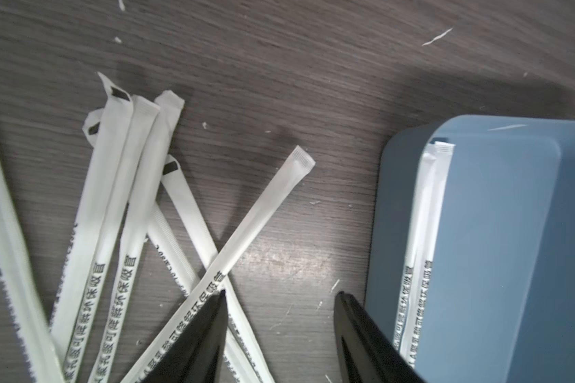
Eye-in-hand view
how much to nudge the hand left or right for the shallow blue-grey plastic storage box at <511, 317>
Use centimetres.
=> 21.3 to the right
How far in front of the tool tip does the shallow blue-grey plastic storage box at <511, 317> sit along the gripper's pointing direction, ignoring sideways offset, in centimetres?
=> 6.9
